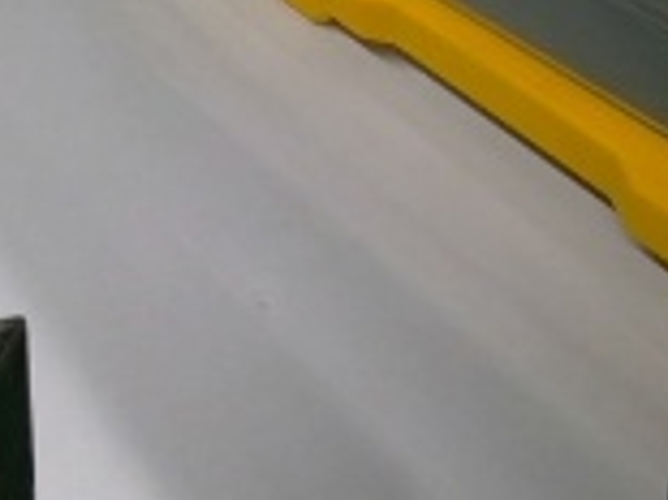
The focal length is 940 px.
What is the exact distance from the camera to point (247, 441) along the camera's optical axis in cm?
20.2

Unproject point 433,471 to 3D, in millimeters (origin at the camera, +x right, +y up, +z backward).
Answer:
(20, -46, -192)

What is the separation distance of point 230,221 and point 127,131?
0.163 ft

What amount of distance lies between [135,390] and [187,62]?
111mm

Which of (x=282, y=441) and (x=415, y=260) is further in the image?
(x=415, y=260)

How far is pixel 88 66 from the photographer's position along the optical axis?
0.288 metres

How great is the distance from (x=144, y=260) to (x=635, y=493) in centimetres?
12.8

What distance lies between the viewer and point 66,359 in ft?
0.730

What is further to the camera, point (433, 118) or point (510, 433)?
point (433, 118)

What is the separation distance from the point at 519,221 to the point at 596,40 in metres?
0.045

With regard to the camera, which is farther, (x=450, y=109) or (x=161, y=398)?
(x=450, y=109)

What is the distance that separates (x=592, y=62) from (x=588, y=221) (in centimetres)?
3.8

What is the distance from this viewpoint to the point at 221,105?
26.8 cm

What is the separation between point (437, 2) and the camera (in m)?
0.243

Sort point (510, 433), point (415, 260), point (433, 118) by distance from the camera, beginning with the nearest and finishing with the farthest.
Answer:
point (510, 433)
point (415, 260)
point (433, 118)

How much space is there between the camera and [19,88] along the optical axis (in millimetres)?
287

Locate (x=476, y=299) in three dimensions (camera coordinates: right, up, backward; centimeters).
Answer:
(3.2, -1.2, -21.6)

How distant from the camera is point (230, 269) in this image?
0.231 m

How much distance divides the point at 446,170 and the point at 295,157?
4.0 cm

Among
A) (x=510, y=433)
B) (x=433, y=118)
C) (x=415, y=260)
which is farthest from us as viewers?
(x=433, y=118)

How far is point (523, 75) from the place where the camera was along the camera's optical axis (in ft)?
0.735

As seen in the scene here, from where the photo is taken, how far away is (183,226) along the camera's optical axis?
24.3 cm

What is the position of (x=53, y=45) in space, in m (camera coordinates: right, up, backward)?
(-0.090, 0.065, -0.298)
